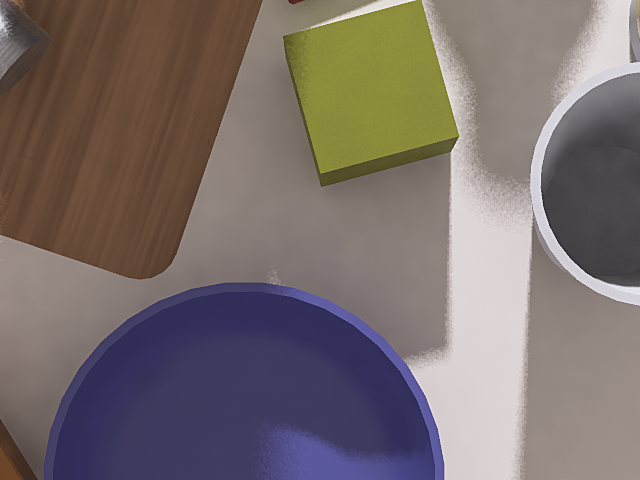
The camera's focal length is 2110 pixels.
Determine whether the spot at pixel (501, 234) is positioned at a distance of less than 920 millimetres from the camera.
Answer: Yep.
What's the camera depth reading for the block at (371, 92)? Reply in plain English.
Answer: Looks like 660 millimetres.
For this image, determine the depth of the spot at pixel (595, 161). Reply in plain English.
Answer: 700 millimetres, roughly.
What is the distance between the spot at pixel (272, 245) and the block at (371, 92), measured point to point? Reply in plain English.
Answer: Roughly 71 millimetres.
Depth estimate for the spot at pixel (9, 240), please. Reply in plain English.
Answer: Roughly 703 millimetres.
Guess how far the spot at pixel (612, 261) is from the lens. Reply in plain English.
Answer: About 697 millimetres.
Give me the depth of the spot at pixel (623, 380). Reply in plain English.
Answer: Depth: 699 millimetres.
